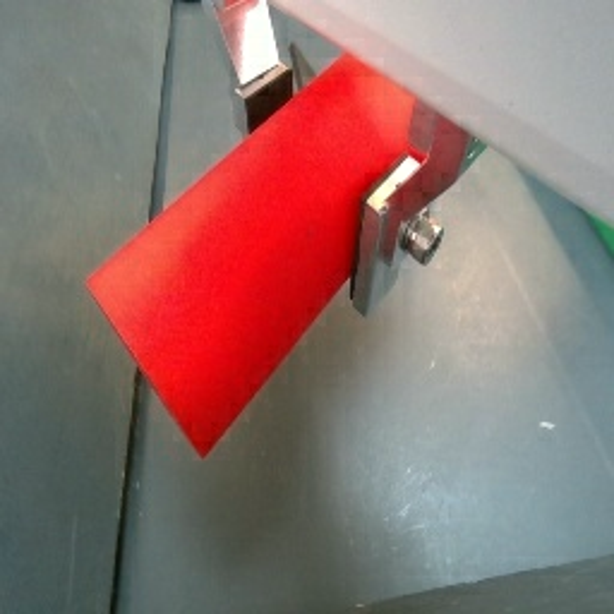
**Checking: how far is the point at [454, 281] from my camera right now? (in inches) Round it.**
Looks like 10 in.

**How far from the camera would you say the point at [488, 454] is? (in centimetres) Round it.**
20 cm or so.

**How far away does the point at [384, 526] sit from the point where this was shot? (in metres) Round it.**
It's 0.18 m away.

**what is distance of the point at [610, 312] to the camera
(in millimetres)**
The depth is 241 mm.

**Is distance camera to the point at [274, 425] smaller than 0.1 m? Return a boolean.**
false

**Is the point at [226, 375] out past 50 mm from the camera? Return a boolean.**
true

